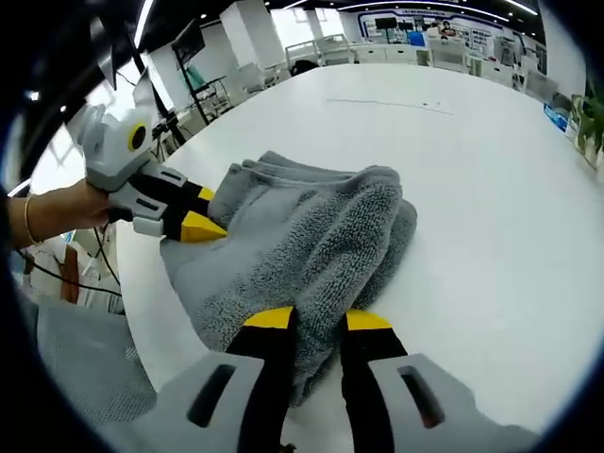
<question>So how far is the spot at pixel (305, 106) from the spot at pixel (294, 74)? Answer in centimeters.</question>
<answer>234.5 cm</answer>
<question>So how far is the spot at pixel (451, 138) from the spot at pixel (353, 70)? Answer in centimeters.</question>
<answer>65.2 cm</answer>
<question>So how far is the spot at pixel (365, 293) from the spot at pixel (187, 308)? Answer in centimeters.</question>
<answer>13.3 cm</answer>
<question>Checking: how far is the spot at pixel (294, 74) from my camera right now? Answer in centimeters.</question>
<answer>208.9 cm</answer>
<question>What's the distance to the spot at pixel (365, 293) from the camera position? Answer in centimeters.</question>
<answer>12.7 cm</answer>
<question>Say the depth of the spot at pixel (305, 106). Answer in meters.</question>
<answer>0.421 m</answer>
